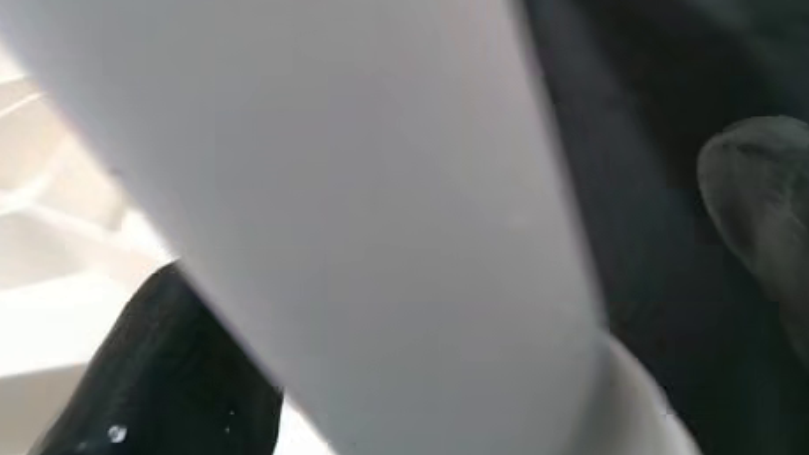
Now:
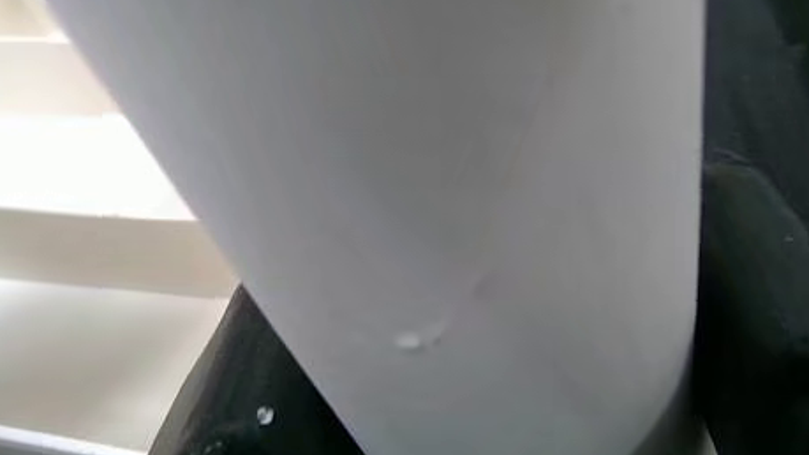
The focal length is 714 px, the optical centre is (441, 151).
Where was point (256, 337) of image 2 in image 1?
on the gripper
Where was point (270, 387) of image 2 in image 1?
on the gripper
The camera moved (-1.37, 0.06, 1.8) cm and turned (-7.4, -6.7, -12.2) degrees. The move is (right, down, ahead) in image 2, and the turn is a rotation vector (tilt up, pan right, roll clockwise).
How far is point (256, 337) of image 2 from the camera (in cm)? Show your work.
In image 1: it moves with the camera, so can't triangulate
Depth ≈ 6.6 cm
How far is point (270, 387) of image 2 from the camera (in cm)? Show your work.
In image 1: it moves with the camera, so can't triangulate
Depth ≈ 6.0 cm
